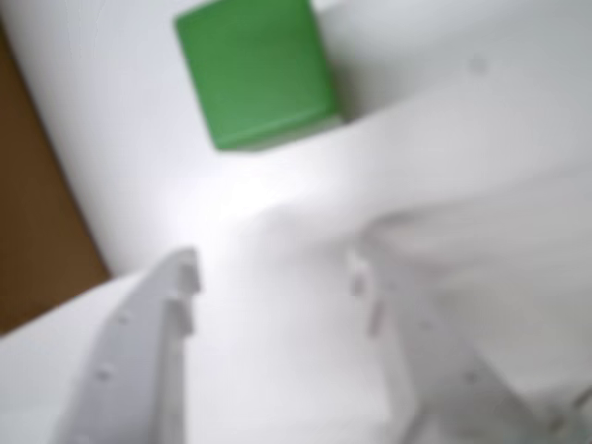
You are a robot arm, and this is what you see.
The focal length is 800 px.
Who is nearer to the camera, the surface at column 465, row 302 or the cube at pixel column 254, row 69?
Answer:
The cube at pixel column 254, row 69 is in front.
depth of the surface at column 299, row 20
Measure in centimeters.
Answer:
12.4 centimeters.
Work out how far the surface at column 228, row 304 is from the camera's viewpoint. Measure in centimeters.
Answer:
It's roughly 18.0 centimeters from the lens.
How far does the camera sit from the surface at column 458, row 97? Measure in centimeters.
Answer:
I'd say 15.4 centimeters.
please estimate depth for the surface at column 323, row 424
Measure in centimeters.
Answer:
Roughly 18.4 centimeters.
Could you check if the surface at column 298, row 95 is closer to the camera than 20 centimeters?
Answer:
Yes.
